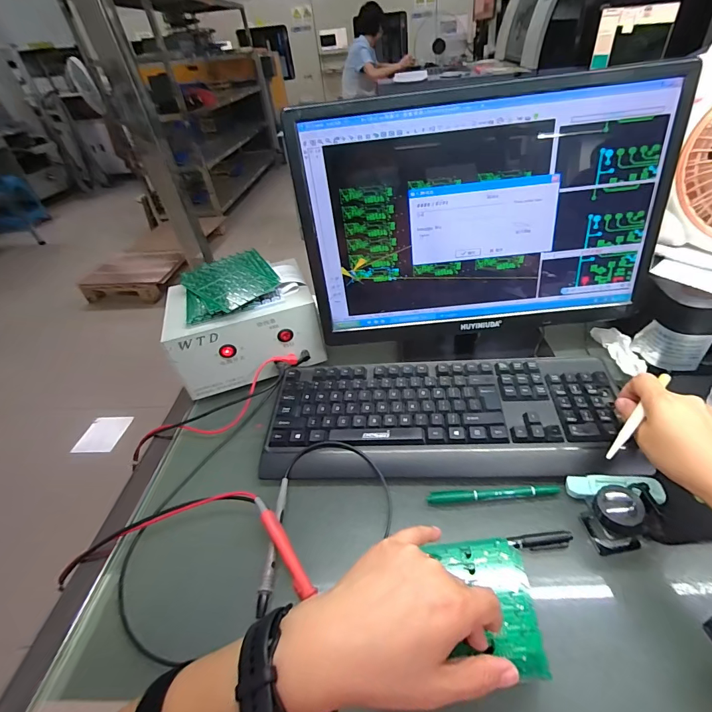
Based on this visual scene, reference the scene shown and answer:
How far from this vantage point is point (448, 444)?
1.429ft

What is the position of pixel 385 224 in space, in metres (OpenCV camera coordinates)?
(0.038, -0.164, 0.452)

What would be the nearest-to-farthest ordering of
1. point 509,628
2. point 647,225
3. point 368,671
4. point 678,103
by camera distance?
1. point 368,671
2. point 509,628
3. point 678,103
4. point 647,225

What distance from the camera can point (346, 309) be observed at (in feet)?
1.707

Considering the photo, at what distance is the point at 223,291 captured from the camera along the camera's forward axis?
1.768 feet

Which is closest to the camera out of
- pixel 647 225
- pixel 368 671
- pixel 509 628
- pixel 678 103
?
pixel 368 671

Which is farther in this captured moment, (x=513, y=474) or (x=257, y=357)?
(x=257, y=357)

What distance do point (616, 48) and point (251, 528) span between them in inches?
110.65

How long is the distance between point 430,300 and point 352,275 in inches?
13.94

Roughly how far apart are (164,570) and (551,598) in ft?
1.240

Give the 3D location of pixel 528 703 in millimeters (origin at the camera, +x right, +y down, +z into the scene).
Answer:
(131, 260, 292)

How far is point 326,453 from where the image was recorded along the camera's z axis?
0.450 meters

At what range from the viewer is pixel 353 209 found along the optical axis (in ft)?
1.466

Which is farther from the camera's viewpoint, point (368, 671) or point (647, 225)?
point (647, 225)

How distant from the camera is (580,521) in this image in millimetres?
377

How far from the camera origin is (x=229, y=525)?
440mm

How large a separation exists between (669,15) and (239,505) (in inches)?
108.44

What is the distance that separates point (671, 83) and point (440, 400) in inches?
16.62

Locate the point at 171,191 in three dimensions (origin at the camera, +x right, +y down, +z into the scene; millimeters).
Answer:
(-269, -244, 555)

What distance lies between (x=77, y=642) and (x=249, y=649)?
256mm

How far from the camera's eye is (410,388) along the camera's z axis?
0.493 meters

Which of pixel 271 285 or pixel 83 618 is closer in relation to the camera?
pixel 83 618

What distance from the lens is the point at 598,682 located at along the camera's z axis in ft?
0.982
